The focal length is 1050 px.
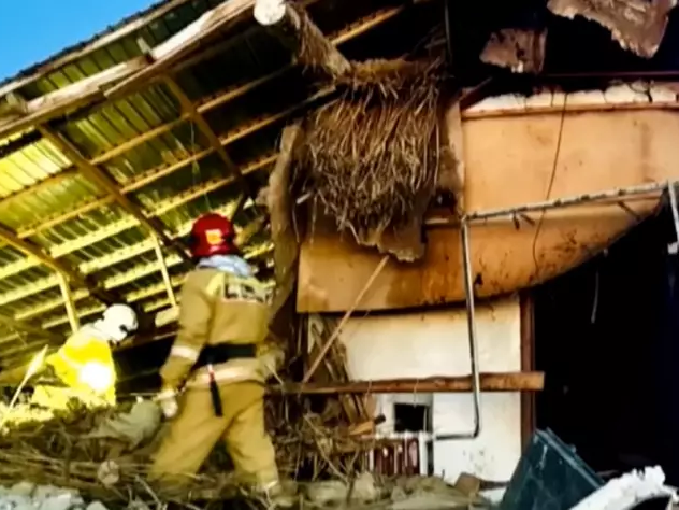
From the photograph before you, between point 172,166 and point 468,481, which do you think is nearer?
point 468,481

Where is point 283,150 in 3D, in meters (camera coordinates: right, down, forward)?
(-0.37, -0.68, 6.80)

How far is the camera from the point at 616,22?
5.70 meters

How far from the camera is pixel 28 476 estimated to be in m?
5.72

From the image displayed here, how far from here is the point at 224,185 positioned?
8048mm

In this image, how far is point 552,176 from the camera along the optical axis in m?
6.43

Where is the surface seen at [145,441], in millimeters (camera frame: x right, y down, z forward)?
(-1253, 1205, 6771)

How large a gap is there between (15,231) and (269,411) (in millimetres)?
2924

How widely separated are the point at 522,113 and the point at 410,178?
2.96ft

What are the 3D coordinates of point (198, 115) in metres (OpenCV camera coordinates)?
(-0.92, -0.91, 6.83)

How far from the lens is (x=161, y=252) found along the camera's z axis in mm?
9011

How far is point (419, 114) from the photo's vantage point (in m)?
6.36

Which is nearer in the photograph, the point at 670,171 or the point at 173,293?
the point at 670,171

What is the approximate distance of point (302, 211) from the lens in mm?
6893

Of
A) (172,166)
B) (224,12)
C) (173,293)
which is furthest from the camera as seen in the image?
(173,293)

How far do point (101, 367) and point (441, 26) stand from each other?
3477 millimetres

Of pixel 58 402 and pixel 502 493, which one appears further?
pixel 58 402

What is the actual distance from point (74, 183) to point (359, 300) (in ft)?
8.02

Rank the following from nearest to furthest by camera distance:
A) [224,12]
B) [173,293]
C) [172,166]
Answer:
[224,12], [172,166], [173,293]

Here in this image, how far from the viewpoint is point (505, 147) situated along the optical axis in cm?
655

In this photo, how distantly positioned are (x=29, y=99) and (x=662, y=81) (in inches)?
154

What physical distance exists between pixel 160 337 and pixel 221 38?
16.3 feet

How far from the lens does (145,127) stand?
23.3 ft
